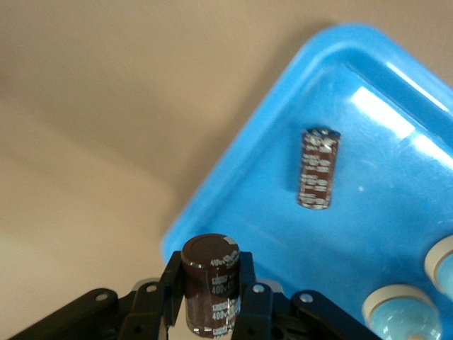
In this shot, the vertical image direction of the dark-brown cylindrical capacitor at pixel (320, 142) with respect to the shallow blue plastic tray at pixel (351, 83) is down.
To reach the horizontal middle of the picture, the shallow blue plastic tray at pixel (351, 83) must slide left.
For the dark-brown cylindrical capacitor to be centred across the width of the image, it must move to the left.
